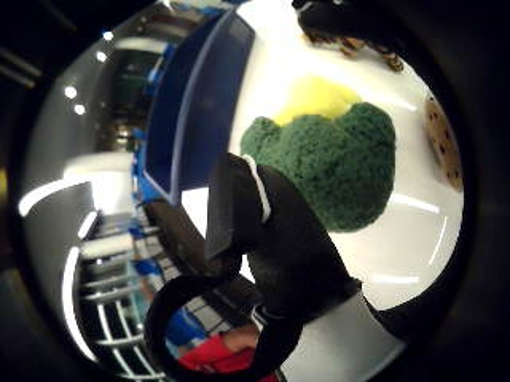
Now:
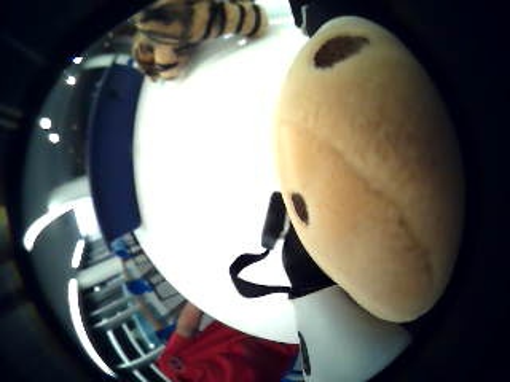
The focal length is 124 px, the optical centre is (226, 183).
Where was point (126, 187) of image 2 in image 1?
[222, 133]
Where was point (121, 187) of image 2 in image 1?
[218, 131]
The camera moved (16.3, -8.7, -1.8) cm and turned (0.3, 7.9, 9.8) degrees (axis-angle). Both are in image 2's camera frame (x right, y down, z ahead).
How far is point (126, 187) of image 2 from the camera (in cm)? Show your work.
Same point in image 1: (222, 133)
Lens distortion: too large to triangulate
Depth ≈ 21.7 cm
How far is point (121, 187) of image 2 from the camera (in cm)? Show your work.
Same point in image 1: (218, 131)
Lens distortion: too large to triangulate
Depth ≈ 20.8 cm
